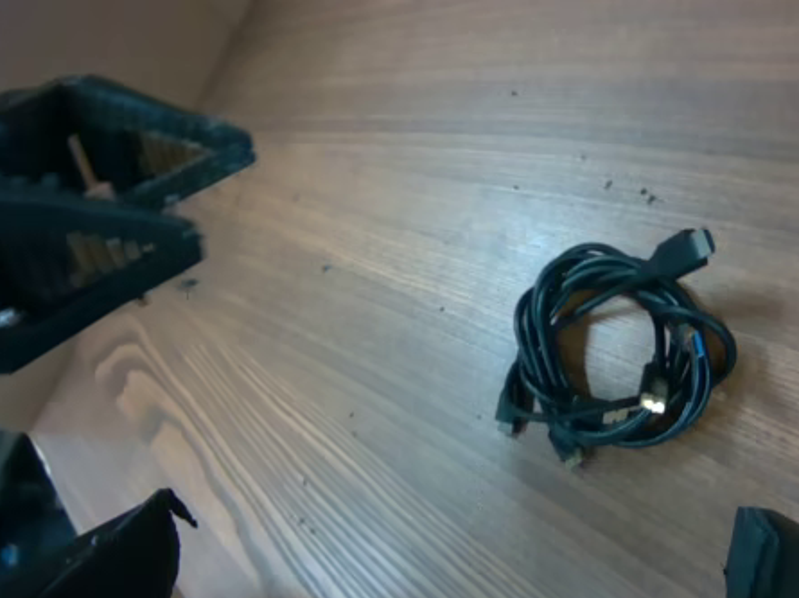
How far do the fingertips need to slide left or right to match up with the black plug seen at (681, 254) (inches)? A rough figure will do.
right: 4
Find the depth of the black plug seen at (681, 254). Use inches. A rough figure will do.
11
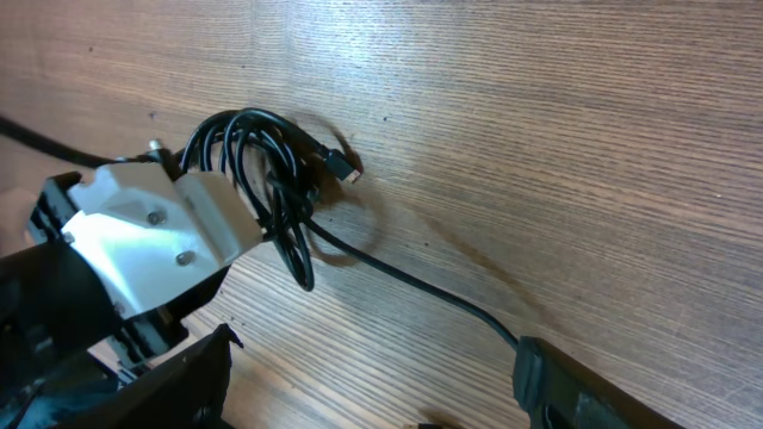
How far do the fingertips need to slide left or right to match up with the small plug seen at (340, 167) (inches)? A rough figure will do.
left: 1
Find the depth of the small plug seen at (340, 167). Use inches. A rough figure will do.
11
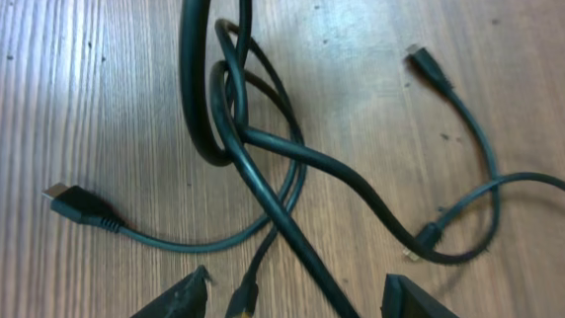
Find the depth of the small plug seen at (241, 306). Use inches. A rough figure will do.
8
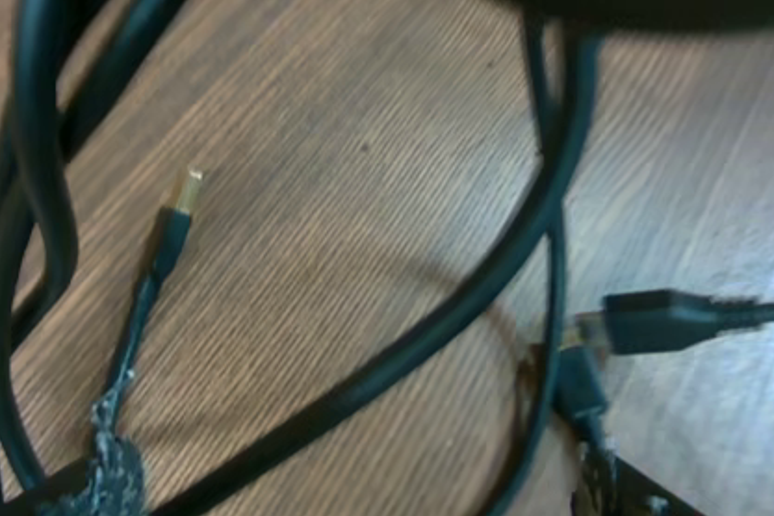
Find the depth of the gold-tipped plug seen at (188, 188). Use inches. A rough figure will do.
8
